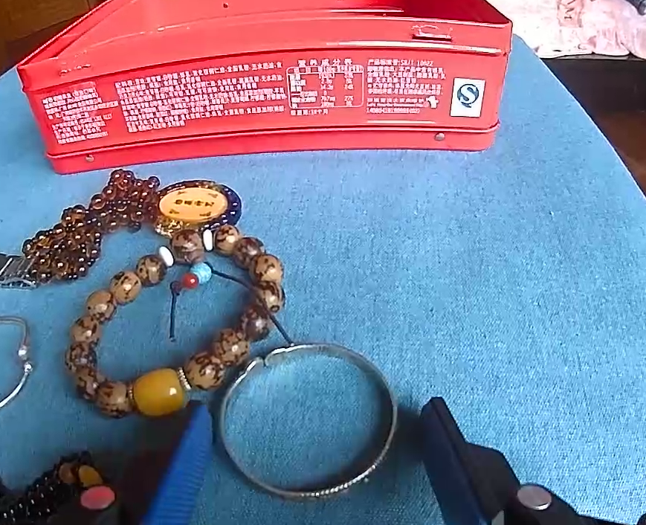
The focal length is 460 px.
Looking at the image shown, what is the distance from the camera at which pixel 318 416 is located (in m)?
0.12

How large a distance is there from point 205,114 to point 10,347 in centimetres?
13.5

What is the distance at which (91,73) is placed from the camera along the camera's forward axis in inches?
7.23

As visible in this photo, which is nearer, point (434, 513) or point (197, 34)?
point (434, 513)

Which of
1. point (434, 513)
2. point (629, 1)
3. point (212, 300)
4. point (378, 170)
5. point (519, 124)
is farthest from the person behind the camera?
point (629, 1)

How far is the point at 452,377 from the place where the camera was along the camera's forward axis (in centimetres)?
13.0

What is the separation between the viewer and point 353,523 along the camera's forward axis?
0.333 ft

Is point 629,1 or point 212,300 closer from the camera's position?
point 212,300

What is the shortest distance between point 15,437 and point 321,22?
19.6cm

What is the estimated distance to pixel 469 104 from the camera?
202 millimetres

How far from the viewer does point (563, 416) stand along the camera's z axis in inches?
4.67

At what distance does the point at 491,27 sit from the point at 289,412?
0.18 metres

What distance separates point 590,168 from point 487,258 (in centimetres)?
10.9

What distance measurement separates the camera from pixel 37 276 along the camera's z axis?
162 mm

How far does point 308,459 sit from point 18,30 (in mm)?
4171

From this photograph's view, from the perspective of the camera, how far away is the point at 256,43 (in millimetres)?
180

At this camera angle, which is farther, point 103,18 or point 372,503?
point 103,18

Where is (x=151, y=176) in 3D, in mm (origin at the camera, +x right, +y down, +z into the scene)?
(-80, -41, 201)

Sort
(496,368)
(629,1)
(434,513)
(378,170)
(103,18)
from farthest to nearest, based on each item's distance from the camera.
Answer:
(629,1) > (103,18) > (378,170) > (496,368) > (434,513)

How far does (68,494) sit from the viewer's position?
97 millimetres

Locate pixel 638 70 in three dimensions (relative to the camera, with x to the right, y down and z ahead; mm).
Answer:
(1135, -721, 1253)

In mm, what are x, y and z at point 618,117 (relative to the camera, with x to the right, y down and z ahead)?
(1107, -571, 1401)

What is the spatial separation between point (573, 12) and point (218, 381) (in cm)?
140.9
